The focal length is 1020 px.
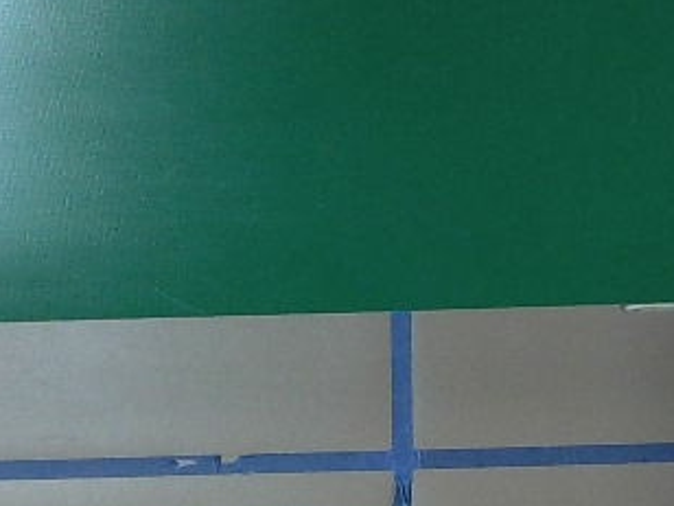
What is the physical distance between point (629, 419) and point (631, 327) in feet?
0.152

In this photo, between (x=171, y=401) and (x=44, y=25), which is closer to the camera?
(x=44, y=25)

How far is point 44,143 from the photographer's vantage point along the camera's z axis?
403 millimetres

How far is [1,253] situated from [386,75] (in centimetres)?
16.6

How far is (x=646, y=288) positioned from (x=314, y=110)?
0.149m

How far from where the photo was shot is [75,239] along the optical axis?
409mm

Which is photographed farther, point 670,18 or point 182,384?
point 182,384

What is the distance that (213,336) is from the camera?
0.486 m

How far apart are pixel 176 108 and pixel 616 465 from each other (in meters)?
0.269

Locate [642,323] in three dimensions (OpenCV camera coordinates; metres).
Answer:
(0.145, 0.033, 0.473)

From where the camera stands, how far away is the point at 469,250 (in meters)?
0.399

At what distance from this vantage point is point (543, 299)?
40.0 centimetres

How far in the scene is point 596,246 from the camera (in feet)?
1.299

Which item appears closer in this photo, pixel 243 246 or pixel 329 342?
pixel 243 246

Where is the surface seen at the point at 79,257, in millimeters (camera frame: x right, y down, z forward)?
(-100, 2, 410)

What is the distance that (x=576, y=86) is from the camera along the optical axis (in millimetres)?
386

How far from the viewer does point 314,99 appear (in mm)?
393

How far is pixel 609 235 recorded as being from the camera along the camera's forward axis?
15.55 inches

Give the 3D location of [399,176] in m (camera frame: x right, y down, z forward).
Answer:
(0.024, -0.030, 0.396)

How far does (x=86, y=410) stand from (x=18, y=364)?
0.038 meters

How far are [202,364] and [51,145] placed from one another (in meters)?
0.136
